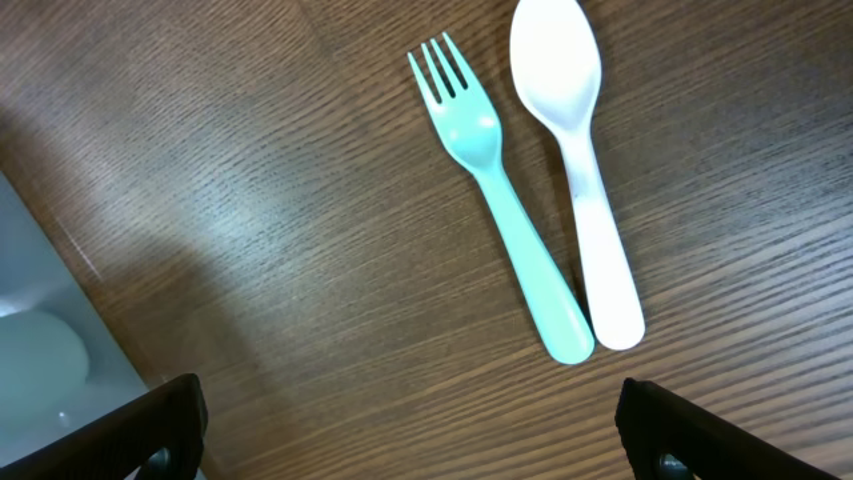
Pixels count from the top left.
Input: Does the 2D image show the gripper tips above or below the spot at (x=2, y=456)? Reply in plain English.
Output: In the 2D image, the gripper tips are above the spot at (x=2, y=456).
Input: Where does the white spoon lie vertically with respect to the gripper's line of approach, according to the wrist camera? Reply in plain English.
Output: About 0.064 metres up.
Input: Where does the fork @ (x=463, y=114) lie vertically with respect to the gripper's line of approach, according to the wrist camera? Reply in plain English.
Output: About 0.044 metres up.
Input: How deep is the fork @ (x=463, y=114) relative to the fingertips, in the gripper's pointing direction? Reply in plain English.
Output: Estimated 0.113 metres.
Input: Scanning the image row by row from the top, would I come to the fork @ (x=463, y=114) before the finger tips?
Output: Yes.
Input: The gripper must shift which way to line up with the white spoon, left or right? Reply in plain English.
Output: My answer: right.
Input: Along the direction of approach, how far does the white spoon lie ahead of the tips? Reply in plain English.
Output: The white spoon: 0.108 metres.
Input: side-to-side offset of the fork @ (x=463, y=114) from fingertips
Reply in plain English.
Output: My estimate is 0.016 metres to the right.
